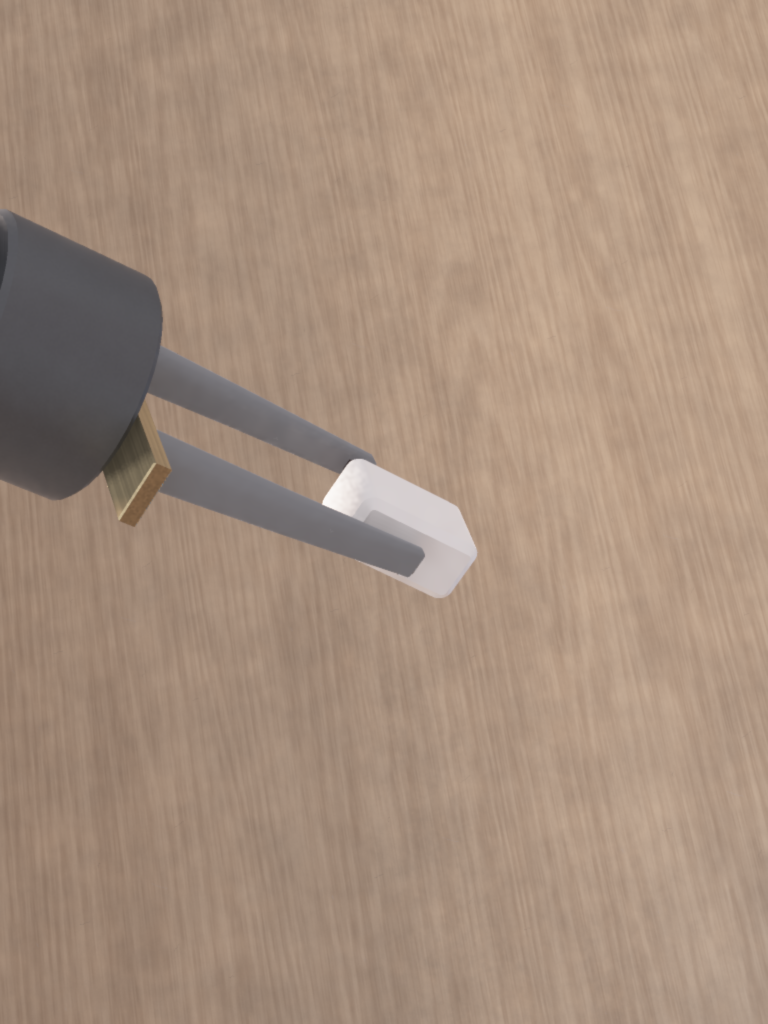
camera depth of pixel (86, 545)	204 centimetres
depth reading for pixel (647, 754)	193 centimetres
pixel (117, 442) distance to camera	59 centimetres
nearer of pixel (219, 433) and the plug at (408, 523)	The plug at (408, 523)
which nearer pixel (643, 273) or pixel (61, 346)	Pixel (61, 346)
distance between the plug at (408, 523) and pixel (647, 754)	133 centimetres
